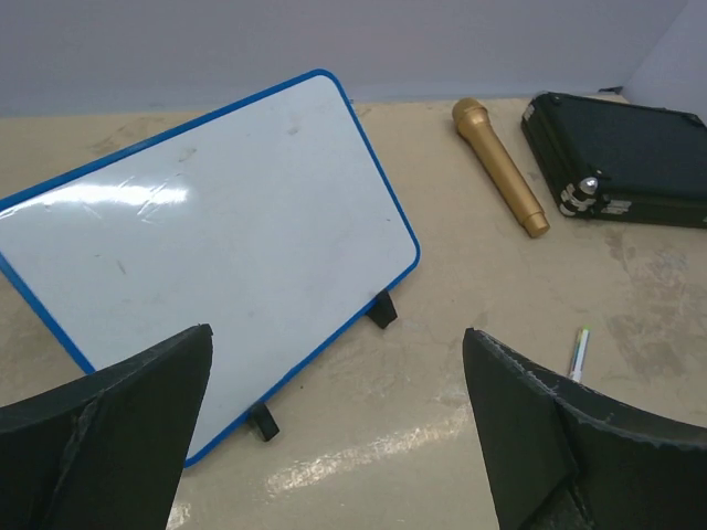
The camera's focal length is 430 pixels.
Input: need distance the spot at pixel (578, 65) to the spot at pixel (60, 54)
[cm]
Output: 79.2 centimetres.
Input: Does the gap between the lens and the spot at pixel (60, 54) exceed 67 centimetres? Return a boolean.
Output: False
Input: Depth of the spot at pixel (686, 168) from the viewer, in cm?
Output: 59.4 centimetres.
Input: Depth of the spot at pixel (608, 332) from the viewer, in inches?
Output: 18.9 inches.
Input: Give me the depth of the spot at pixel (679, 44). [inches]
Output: 30.2 inches.
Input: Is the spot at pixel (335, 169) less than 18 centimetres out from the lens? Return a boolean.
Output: False
